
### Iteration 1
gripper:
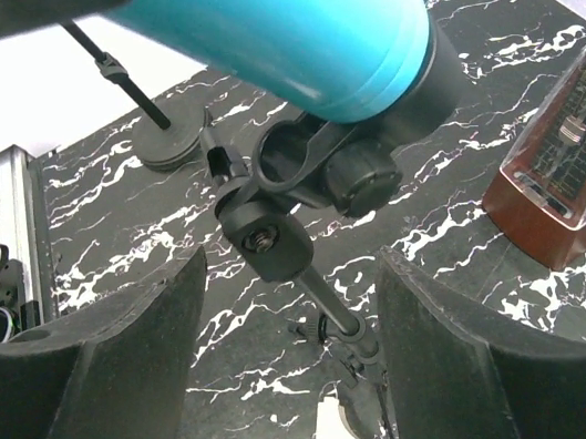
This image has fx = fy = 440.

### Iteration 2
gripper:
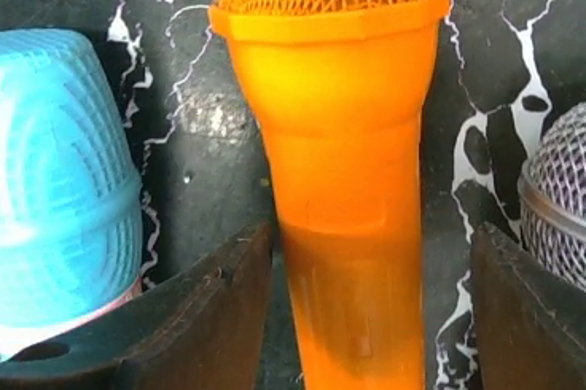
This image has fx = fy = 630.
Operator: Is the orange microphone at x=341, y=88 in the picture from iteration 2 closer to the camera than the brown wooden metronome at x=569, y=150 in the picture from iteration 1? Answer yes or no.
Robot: yes
